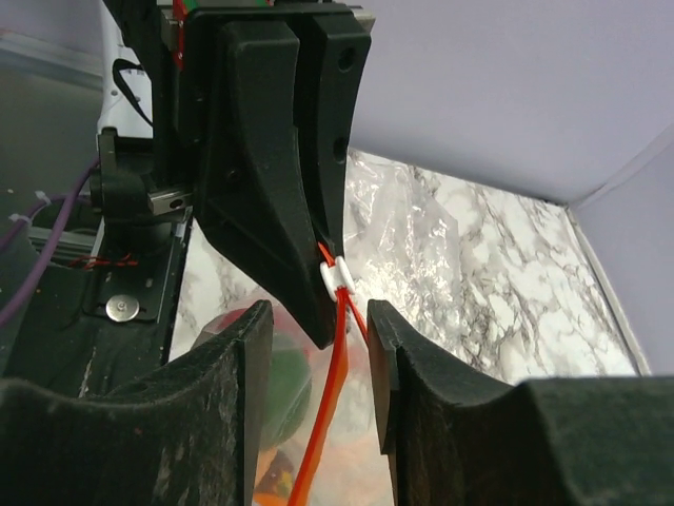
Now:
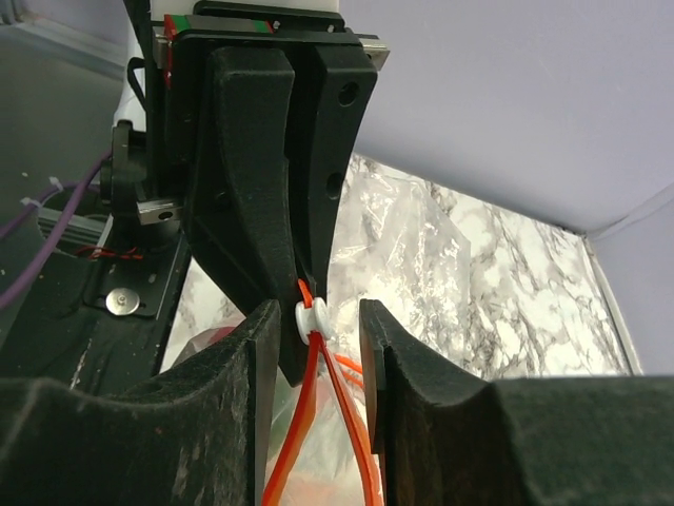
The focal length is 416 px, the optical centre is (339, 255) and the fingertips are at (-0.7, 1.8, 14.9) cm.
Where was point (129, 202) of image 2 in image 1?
[122, 207]
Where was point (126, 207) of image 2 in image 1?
[120, 212]
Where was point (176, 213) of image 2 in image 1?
[185, 200]
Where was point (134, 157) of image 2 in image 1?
[122, 163]
